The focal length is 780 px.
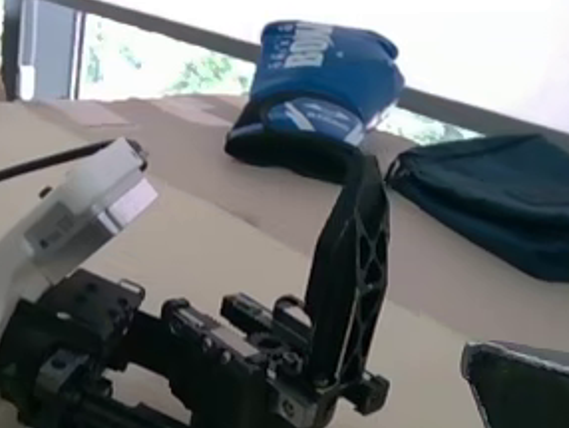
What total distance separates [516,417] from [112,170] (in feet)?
0.646

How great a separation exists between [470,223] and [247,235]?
0.193 meters

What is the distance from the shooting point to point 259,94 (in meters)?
0.817

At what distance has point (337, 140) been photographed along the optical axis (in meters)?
0.730

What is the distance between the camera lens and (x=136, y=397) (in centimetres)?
33.3

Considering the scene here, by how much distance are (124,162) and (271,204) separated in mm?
377

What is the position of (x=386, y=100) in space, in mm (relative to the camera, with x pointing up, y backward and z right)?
(119, -868, 107)

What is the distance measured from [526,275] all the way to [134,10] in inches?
40.65

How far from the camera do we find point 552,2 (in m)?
0.988

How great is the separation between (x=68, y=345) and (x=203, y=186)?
0.385 m

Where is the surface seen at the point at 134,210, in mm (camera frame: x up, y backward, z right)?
(2, -280, -54)

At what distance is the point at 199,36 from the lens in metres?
1.295

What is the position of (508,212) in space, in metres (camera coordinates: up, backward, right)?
(0.001, -0.627, 0.168)

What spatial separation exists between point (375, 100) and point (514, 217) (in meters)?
0.272

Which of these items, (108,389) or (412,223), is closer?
(108,389)

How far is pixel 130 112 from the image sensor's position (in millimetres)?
847

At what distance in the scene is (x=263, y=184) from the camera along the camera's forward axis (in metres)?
0.700

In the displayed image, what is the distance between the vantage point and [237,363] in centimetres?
27.6

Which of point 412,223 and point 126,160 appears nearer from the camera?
point 126,160

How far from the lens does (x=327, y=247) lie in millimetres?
259

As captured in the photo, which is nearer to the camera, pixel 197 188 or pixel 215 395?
pixel 215 395
